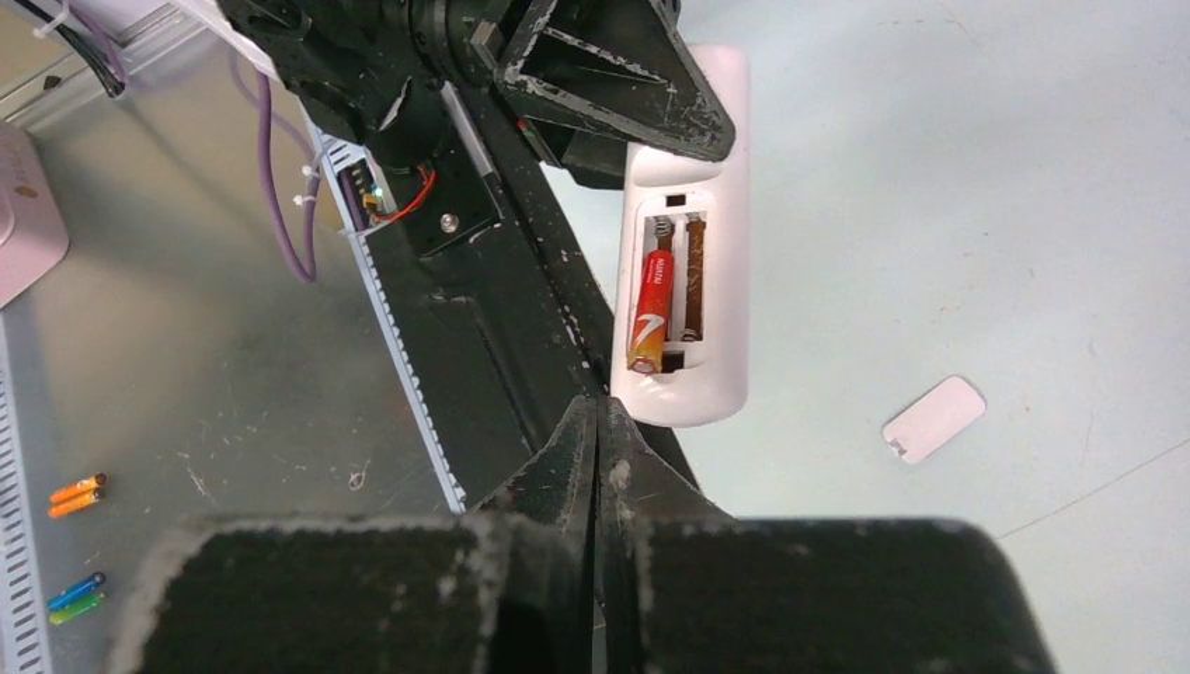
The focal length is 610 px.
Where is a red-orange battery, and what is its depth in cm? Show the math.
Position in the image: (650, 326)
Opposite edges: (642, 372), (662, 250)
Span in pixels = √((662 − 642)² + (372 − 250)²) = 124 px
True span ≈ 4.1 cm
Distance from the camera = focal length × true span ÷ span in pixels = 610 × 4.1 ÷ 124 = 20.2 cm
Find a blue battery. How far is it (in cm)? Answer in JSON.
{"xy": [93, 582], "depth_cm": 45.1}
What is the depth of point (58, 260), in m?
0.551
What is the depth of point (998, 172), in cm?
39.1
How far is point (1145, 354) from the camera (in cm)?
34.7
